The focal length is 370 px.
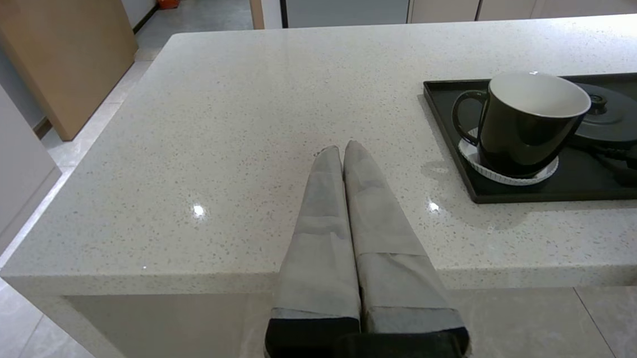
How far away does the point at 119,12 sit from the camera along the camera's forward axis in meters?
2.599

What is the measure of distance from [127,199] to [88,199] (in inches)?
1.89

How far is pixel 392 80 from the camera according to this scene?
60.5 centimetres

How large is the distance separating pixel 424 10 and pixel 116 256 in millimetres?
1972

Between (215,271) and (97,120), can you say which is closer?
(215,271)

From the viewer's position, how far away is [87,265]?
356mm

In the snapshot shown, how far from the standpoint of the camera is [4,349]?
1171 millimetres

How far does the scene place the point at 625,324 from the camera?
1.151 m

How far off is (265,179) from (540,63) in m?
0.527

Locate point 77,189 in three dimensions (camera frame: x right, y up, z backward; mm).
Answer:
(-291, -13, -430)

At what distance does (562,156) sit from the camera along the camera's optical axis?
0.447m

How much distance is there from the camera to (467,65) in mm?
635

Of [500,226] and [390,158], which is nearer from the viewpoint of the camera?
[500,226]

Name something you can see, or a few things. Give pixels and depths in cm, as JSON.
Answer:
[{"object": "mug", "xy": [520, 124], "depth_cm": 35.1}]

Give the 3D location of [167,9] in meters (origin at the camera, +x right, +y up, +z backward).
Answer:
(-1.555, 1.748, -3.701)

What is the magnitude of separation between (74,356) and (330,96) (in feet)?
3.950

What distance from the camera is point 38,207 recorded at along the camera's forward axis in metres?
1.640

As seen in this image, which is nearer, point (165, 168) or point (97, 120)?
point (165, 168)
